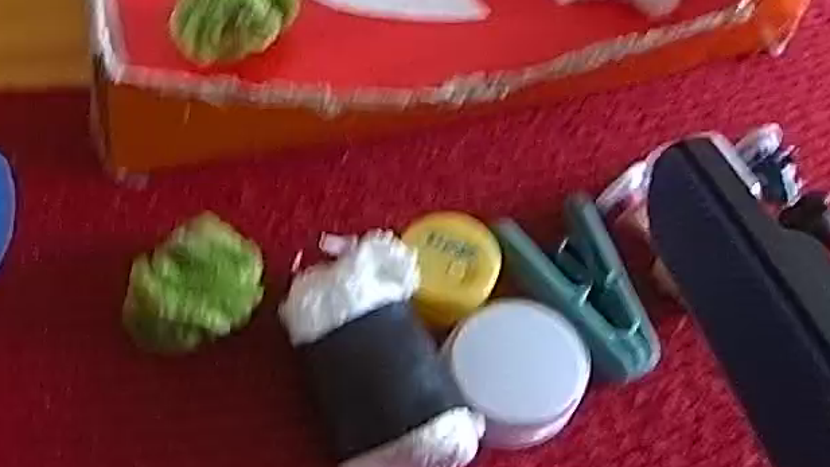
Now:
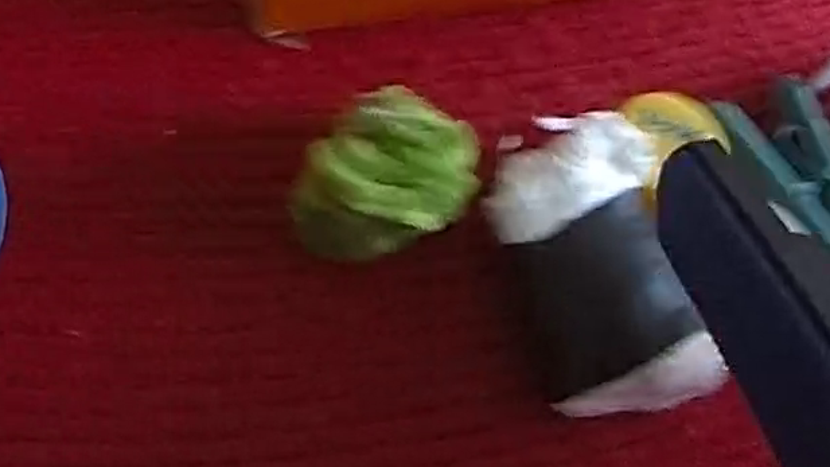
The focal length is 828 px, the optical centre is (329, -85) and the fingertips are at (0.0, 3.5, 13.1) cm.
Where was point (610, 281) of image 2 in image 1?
[376, 372]
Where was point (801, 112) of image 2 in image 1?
[586, 226]
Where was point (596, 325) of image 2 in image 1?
[361, 406]
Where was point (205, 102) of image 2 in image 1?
[62, 231]
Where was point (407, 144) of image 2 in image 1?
[205, 263]
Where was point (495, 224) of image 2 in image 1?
[288, 325]
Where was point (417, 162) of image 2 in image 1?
[214, 278]
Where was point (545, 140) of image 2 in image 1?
[344, 257]
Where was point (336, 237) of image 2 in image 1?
[156, 336]
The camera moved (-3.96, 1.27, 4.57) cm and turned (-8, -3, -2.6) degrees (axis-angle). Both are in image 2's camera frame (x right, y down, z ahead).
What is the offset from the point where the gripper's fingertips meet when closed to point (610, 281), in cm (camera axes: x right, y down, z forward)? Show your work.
Same point in image 1: (376, 372)
Lens distortion: too large to triangulate
Estimated depth ≈ 14.5 cm
Right of the camera ≈ 5.5 cm
Down from the camera ≈ 7.2 cm
From the fingertips = (right, down, depth) - fingertips = (5.5, 7.2, 14.5) - (0.0, 3.5, 13.1) = (5.5, 3.7, 1.4) cm
Between the fingers? no
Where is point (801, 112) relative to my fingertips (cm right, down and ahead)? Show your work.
Same point in image 1: (586, 226)
Lens distortion: too large to triangulate
Estimated depth ≈ 18.7 cm
Right of the camera ≈ 12.3 cm
Down from the camera ≈ 5.1 cm
From the fingertips = (right, down, depth) - fingertips = (12.3, 5.1, 18.7) - (0.0, 3.5, 13.1) = (12.3, 1.6, 5.6) cm
Between the fingers? no
